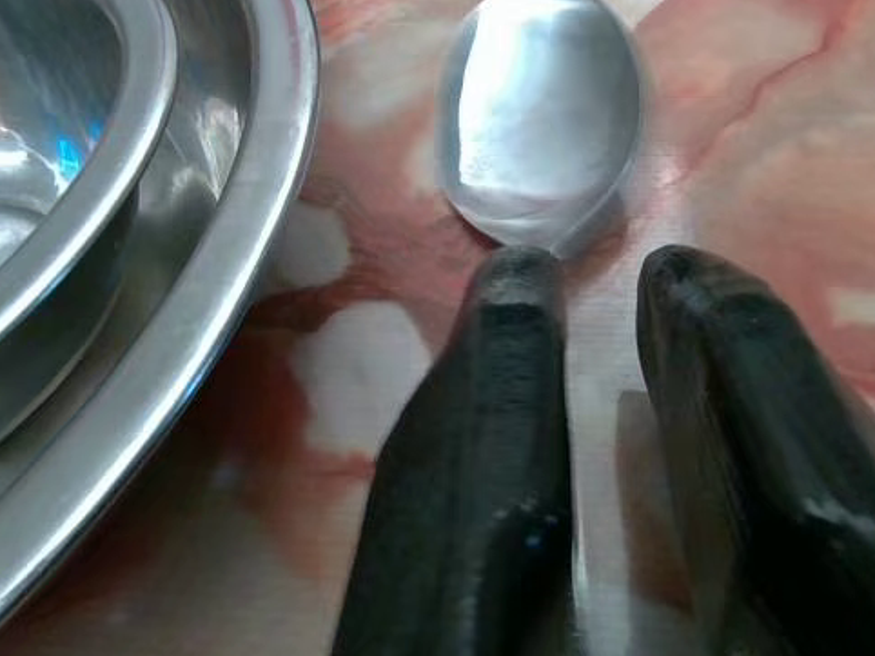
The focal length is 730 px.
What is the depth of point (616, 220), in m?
0.134
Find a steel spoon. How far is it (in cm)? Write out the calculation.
Pixel: (538, 115)
Endpoints: (439, 95), (639, 133)
Size in pixels = sqrt((639 - 439)^2 + (133 - 95)^2) = 204 px
Real size: about 4.3 cm
Distance = focal length * real size / size in pixels = 730 * 4.3 / 204 = 15.4 cm
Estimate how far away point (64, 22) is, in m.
0.128
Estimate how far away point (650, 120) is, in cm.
15.2
